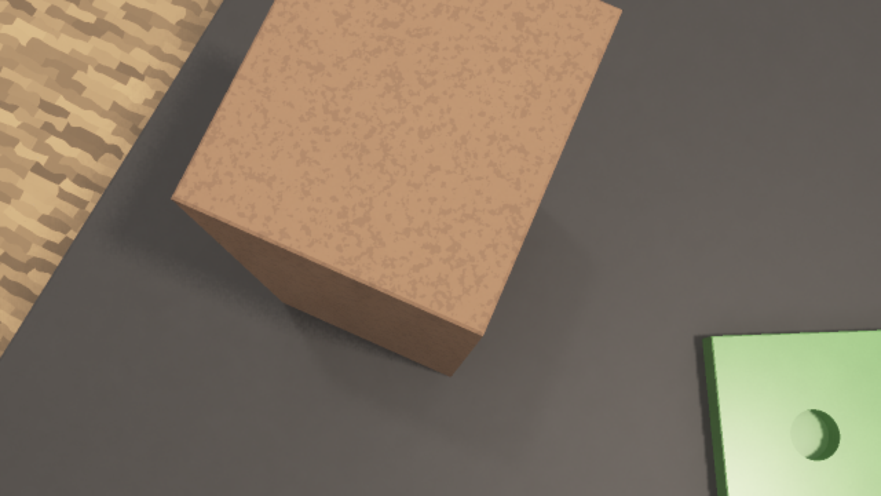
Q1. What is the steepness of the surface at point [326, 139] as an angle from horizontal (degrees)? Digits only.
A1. 0

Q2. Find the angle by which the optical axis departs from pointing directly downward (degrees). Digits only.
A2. 12

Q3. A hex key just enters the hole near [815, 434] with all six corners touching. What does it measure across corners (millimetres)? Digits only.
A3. 21

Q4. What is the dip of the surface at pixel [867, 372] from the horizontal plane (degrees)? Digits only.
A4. 0

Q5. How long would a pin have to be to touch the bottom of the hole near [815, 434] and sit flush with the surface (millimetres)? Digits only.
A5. 10

